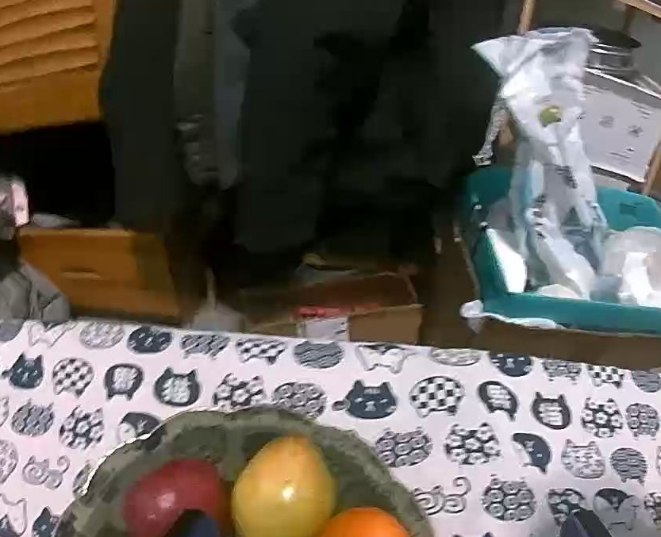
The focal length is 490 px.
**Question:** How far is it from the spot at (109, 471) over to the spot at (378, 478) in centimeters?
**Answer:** 19.0

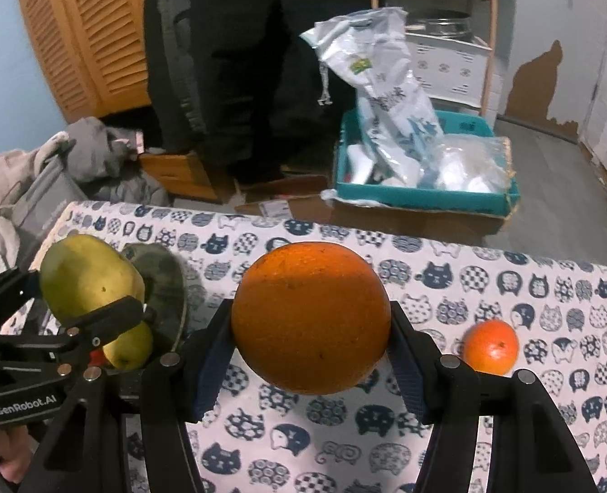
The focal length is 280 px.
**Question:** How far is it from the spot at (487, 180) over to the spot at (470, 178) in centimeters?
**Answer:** 3.4

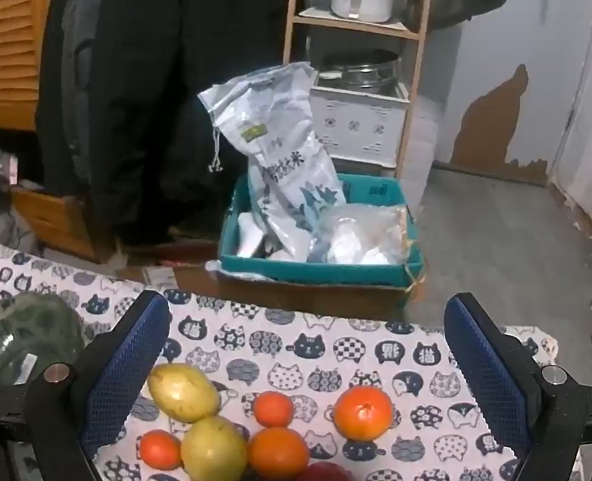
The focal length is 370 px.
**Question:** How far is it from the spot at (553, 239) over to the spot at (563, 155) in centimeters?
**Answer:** 52.7

